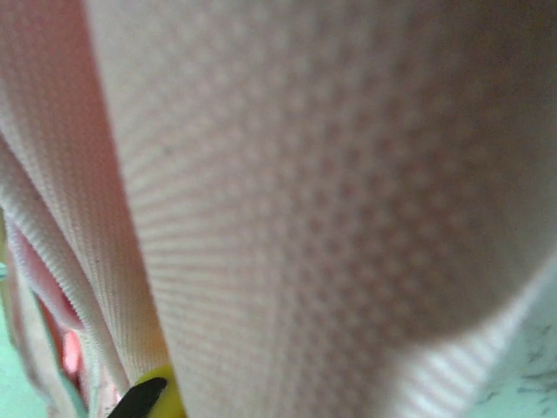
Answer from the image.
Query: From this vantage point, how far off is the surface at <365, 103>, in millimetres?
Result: Around 48mm
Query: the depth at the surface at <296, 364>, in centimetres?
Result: Around 5.9cm
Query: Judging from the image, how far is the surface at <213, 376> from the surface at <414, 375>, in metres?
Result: Around 0.037m
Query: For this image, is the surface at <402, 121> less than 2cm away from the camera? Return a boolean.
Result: False
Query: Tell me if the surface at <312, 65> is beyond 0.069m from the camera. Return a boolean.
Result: False
